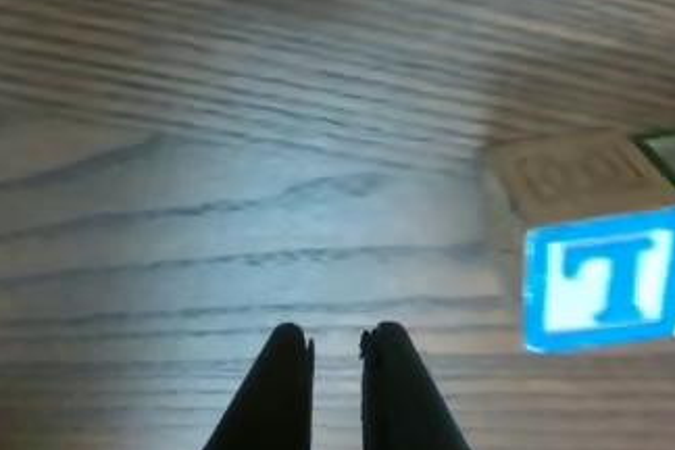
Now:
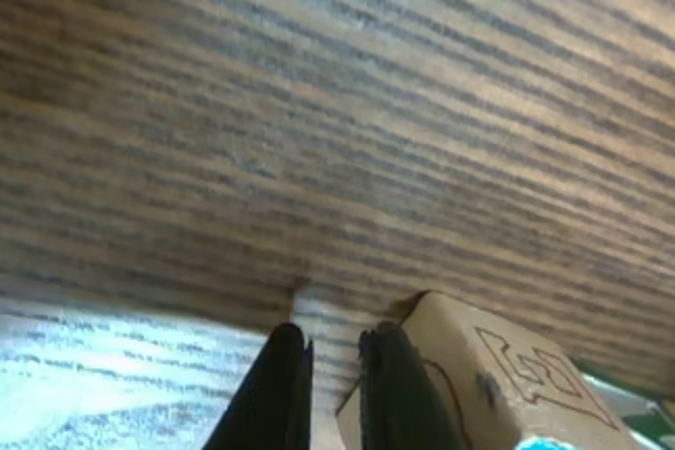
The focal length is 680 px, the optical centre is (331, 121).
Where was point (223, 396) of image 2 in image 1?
[396, 167]
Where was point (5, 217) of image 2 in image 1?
[239, 38]
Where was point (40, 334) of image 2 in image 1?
[269, 120]
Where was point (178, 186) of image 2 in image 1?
[349, 6]
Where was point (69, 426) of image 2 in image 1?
[293, 188]
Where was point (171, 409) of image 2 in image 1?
[360, 176]
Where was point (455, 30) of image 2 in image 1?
out of view
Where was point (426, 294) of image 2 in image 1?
[546, 80]
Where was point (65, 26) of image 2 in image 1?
out of view
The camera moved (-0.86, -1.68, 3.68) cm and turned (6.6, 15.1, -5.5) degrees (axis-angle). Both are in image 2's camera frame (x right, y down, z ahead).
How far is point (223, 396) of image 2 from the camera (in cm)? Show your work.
In image 1: (396, 167)
Lens distortion: small
Corrected for the turn = (396, 167) rotated by (-6.6, -15.1, 5.5) degrees = (206, 245)
Disparity in y = 245 - 396 = -151 px
Pixels from centre = 245 - 121 = 124 px
Depth = (focal length × move down - pixels from centre × move ahead) / disparity = (680 × (-1.68) - 124 × 3.68) / (-151) = (-1142.4 - 456.32) / (-151) = -1598.72 / (-151) = 10.6 cm
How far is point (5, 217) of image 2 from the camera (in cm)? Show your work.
In image 1: (239, 38)
Lens distortion: small
Corrected for the turn = (239, 38) rotated by (-6.6, -15.1, 5.5) degrees = (52, 96)
Disparity in y = 96 - 217 = -121 px
Pixels from centre = 96 - 121 = -25 px
Depth = (focal length × move down - pixels from centre × move ahead) / disparity = (680 × (-1.68) - (-25) × 3.68) / (-121) = (-1142.4 - (-92)) / (-121) = -1050.4 / (-121) = 8.7 cm
